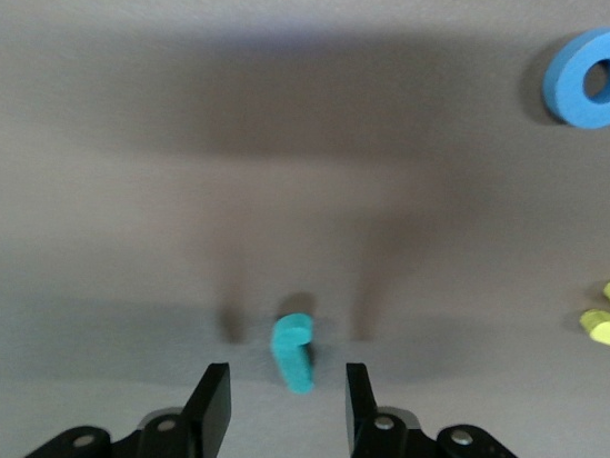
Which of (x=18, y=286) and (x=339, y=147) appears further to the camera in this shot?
(x=18, y=286)

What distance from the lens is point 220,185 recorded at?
130mm

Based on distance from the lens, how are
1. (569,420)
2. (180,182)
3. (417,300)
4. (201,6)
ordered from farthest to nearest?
(569,420) > (417,300) > (180,182) > (201,6)

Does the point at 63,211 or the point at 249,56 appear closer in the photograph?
the point at 249,56

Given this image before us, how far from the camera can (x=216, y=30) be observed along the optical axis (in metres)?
0.110

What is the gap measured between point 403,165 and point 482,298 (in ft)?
0.194

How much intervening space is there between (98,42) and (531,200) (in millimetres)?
132

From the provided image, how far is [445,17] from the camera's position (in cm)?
10.8

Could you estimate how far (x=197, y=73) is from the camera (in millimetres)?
115

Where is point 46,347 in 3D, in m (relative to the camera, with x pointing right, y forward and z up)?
(-0.096, 0.161, -0.044)

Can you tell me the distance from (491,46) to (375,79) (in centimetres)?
3.1

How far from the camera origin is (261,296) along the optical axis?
5.89 inches

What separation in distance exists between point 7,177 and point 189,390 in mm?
100

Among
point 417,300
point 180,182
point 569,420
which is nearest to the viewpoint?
point 180,182

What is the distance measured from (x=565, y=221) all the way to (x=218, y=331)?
123 millimetres

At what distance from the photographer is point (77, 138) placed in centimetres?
12.4

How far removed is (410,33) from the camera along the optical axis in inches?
4.33

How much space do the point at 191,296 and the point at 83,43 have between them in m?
0.083

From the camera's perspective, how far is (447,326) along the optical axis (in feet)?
0.512

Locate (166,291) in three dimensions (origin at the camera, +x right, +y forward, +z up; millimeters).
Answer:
(-48, 149, -22)

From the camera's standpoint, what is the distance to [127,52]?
0.369 feet

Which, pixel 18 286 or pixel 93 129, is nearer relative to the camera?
pixel 93 129

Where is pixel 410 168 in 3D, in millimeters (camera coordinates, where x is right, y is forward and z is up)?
(31, 127, 18)
